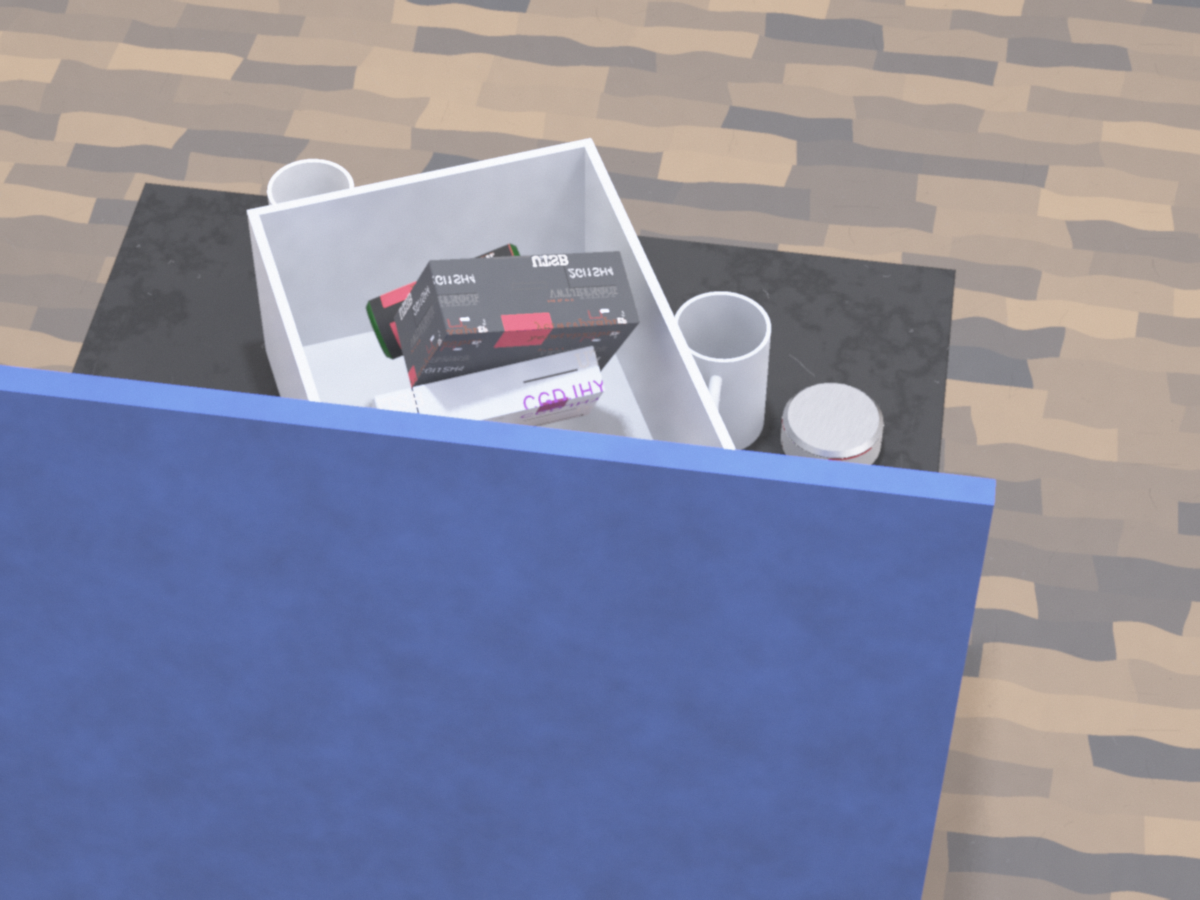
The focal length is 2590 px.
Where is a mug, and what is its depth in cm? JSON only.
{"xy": [739, 342], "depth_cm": 220.7}
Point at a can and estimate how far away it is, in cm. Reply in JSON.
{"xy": [832, 424], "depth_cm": 218.1}
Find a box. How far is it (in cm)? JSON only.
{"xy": [510, 392], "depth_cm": 205.6}
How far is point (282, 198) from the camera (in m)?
2.328
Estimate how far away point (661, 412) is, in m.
2.158
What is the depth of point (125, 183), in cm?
337.2
